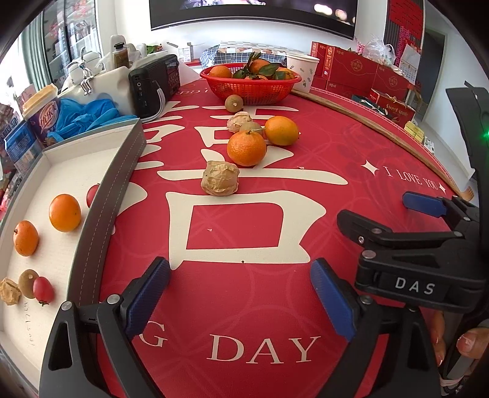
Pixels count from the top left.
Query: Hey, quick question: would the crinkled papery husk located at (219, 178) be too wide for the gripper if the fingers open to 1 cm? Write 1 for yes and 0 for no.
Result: 1
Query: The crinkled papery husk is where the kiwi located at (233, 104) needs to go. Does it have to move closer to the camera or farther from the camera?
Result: Closer
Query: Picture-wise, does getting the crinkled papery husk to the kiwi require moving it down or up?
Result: Up
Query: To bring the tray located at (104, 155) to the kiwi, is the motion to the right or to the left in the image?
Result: Right
